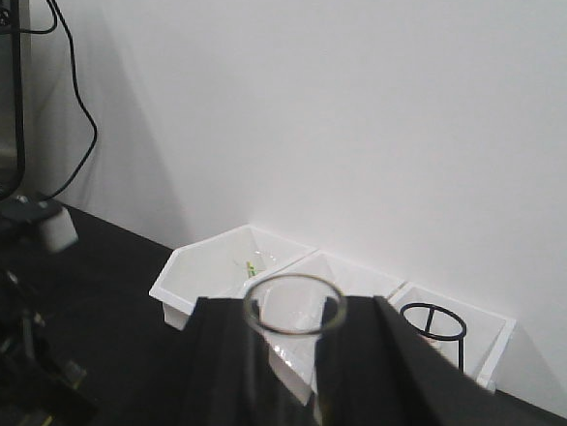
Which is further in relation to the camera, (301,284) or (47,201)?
(47,201)

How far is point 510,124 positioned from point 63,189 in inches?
39.58

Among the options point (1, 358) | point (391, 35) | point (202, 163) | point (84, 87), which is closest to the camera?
point (1, 358)

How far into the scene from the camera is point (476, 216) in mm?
673

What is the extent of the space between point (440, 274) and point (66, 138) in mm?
936

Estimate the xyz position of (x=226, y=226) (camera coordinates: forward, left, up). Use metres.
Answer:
(0.942, 0.111, -0.026)

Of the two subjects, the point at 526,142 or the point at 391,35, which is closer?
the point at 526,142

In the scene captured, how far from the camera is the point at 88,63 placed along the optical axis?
1.078m

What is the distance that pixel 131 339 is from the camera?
704 millimetres

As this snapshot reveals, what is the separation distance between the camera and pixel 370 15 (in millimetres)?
705

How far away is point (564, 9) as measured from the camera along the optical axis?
57.3 centimetres

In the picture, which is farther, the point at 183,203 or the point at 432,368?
the point at 183,203

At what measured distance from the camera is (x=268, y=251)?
0.871 metres

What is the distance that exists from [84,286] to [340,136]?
512 mm

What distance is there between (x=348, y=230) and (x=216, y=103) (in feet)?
1.148

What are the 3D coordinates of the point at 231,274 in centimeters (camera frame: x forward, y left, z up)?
(85.8, 9.3, -11.0)

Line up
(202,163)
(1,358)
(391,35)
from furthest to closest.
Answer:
(202,163)
(391,35)
(1,358)

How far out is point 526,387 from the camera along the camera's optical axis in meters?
0.677

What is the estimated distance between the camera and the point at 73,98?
113.1 centimetres

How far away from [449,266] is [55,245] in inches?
21.55

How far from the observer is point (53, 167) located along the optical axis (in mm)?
1234

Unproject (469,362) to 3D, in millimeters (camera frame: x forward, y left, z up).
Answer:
(630, -243, -195)

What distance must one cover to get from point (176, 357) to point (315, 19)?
74.2 centimetres
